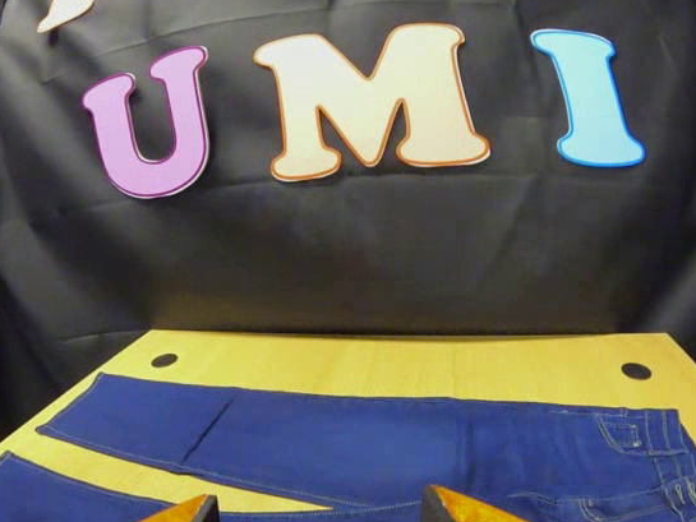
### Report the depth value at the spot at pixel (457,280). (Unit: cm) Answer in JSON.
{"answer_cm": 73.4}

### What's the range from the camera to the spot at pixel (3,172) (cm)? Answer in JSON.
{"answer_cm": 82.2}

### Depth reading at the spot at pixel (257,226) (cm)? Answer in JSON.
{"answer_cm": 79.0}

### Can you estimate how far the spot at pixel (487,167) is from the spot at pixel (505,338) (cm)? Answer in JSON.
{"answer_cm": 36.1}

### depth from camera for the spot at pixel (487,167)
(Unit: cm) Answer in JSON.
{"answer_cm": 68.7}

